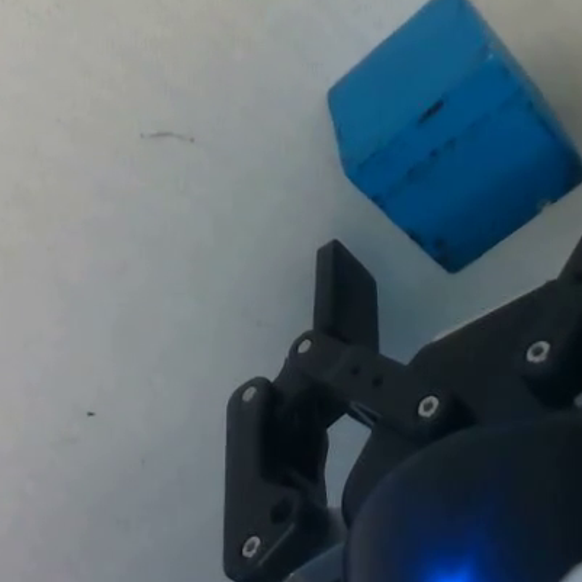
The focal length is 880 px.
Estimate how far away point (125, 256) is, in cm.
29.9
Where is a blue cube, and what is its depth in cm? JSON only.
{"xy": [450, 138], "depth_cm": 22.8}
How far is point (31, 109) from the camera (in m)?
0.263
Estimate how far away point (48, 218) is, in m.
0.286
